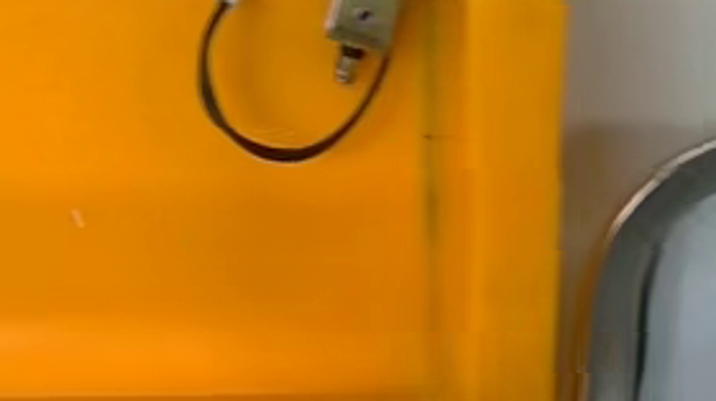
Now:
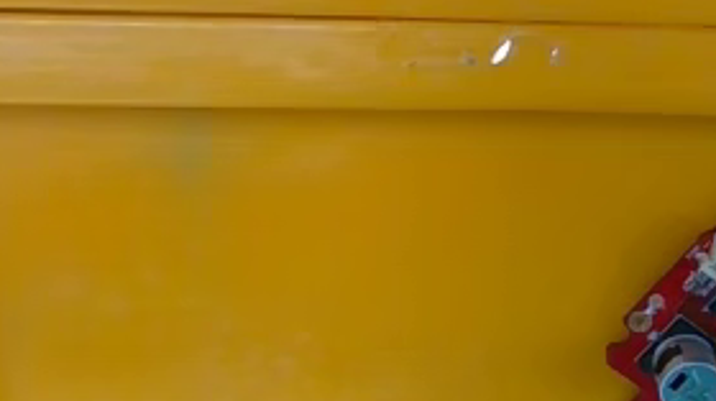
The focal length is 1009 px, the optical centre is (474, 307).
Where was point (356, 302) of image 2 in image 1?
out of view
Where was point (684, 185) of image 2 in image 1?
out of view
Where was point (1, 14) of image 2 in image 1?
out of view
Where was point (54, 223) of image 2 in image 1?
out of view
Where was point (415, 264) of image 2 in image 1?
out of view
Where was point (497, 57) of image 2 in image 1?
out of view
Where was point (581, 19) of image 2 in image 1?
out of view
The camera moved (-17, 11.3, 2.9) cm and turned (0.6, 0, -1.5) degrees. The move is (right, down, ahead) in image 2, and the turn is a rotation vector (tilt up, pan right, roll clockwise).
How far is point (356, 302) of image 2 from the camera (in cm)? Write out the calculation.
Match in image 1: out of view, so can't triangulate
Estimated depth ~ 25.4 cm
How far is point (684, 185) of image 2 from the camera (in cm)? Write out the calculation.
Match in image 1: out of view, so can't triangulate
Estimated depth ~ 24.6 cm
